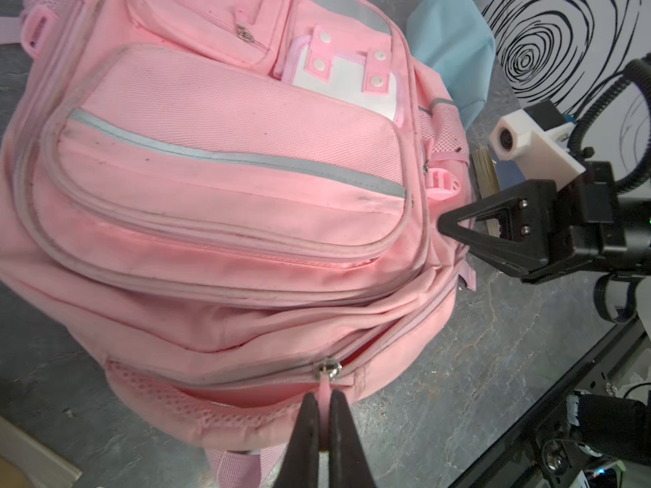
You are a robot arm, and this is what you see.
Work out how far pixel (243, 101) is from the camera's viewpoint.
Around 19.5 centimetres.

Work out how far pixel (459, 412) is from the camera's viewpoint.
Around 29.3 centimetres.

Work out how far pixel (488, 375) is from the camera's viewpoint.
Around 32.5 centimetres.

Work out how far pixel (535, 433) is from the camera's viewpoint.
Around 31.7 centimetres.

Work out how far pixel (348, 68) is from the camera's viewpoint.
Around 24.8 centimetres.

